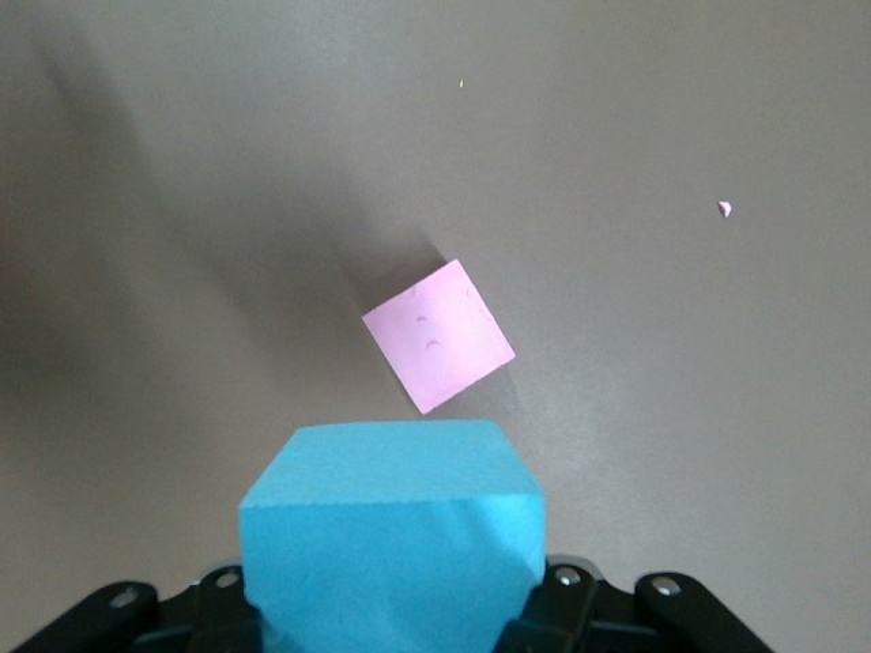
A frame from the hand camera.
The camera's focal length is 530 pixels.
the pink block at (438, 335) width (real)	0.060 m
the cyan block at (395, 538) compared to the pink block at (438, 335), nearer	The cyan block
